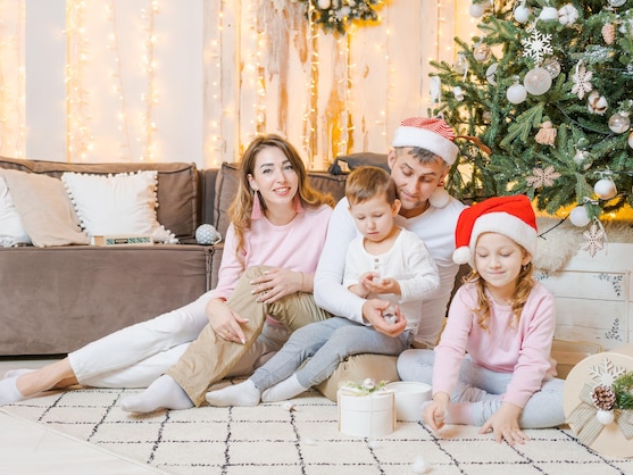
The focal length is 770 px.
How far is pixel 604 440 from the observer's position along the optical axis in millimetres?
1863

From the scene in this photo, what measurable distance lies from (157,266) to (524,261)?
159 centimetres

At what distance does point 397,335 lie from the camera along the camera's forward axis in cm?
229

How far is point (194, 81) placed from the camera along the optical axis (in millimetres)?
4574

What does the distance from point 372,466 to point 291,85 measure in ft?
10.6

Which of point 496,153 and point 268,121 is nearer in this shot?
point 496,153

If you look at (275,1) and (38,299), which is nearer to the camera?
(38,299)

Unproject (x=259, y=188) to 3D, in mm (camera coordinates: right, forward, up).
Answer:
(-193, 2604, 168)

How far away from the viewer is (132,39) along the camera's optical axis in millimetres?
4522

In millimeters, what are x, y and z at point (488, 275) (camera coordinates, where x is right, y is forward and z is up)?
(466, 2076, -103)

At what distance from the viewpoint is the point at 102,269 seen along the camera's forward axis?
3.11 m

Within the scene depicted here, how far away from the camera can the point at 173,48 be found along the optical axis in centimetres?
457

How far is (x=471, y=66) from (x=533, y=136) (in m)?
0.39

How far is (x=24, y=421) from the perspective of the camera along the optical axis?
2139 millimetres

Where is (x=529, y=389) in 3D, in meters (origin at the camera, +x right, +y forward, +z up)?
(0.56, 2.01, -0.40)

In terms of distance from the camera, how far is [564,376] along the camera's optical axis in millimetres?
2467

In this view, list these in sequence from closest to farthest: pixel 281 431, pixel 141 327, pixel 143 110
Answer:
pixel 281 431
pixel 141 327
pixel 143 110

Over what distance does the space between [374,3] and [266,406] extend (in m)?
2.99

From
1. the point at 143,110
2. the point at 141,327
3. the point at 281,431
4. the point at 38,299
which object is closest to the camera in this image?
the point at 281,431

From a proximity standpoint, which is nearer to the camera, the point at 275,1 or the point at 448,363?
the point at 448,363

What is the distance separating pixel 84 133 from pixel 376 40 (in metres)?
1.82

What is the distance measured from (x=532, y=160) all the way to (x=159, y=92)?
259cm

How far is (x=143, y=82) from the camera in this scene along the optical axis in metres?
4.55
